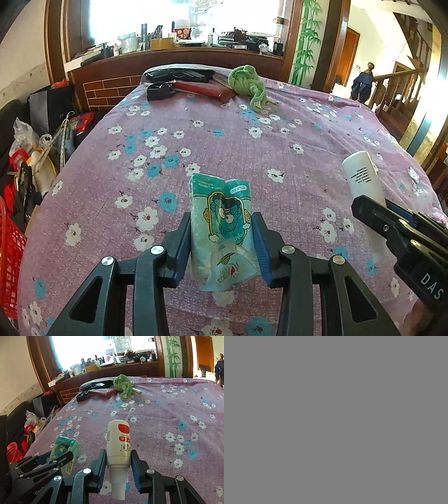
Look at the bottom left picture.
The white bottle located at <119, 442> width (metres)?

0.026 metres.

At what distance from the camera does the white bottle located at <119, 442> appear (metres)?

0.107 metres.

